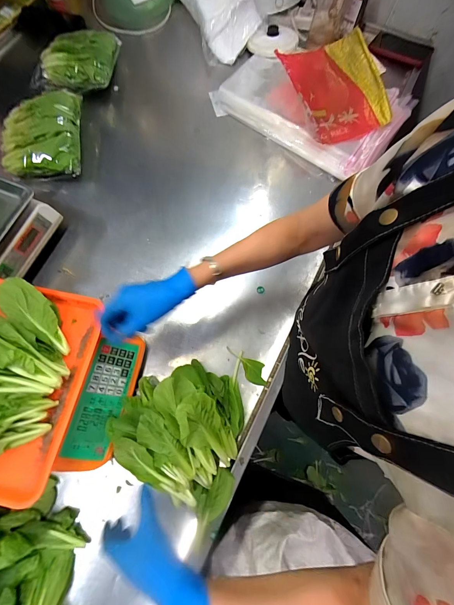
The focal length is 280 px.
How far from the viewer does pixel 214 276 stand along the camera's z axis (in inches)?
15.81

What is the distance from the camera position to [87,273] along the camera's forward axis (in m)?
0.614

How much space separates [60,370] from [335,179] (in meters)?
0.696

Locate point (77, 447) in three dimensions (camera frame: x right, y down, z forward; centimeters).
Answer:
(-24.0, 23.2, 45.5)

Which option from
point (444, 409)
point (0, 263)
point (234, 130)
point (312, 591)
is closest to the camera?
point (444, 409)

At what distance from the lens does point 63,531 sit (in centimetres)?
46.8

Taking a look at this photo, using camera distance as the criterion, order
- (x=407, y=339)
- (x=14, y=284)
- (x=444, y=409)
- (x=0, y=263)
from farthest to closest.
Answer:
(x=0, y=263) → (x=14, y=284) → (x=407, y=339) → (x=444, y=409)

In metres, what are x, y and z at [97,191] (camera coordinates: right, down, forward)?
(-0.325, -0.283, 0.691)

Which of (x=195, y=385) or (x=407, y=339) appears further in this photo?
(x=195, y=385)

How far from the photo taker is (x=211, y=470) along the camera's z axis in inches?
18.06

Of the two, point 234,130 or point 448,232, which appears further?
point 234,130

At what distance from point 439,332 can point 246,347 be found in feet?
1.300

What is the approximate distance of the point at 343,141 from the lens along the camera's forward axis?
65.9 cm

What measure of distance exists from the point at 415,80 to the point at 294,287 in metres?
0.670

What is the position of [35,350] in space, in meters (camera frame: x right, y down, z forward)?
(-0.287, 0.070, 0.420)

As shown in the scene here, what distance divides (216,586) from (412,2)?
1.294 meters

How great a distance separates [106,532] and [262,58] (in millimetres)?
1140

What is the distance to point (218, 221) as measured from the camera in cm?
65.1

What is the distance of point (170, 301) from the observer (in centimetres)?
38.7

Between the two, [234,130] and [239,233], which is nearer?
[239,233]

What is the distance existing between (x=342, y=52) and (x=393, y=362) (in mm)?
862

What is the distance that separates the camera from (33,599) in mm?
440

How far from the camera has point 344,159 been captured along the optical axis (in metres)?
0.657
